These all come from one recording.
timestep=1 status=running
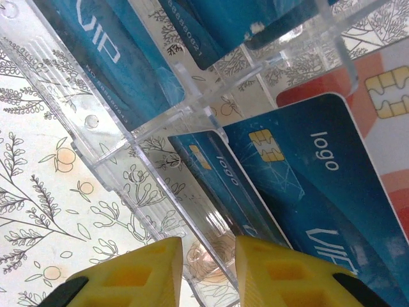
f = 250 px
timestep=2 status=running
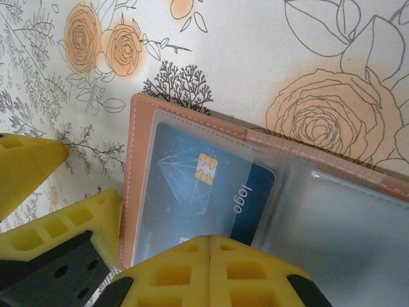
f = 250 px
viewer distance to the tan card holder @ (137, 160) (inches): 4.9
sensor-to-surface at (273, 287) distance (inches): 2.3
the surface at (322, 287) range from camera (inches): 3.4
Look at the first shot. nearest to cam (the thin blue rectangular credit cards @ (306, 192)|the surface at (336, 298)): surface at (336, 298)
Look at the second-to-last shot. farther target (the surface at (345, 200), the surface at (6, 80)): surface at (6, 80)
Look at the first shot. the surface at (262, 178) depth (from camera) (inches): 3.3
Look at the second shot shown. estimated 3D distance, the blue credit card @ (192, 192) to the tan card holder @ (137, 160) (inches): 1.5
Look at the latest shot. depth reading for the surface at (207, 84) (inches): 4.1
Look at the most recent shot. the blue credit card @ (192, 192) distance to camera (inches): 4.1
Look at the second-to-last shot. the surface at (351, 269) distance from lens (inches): 3.2
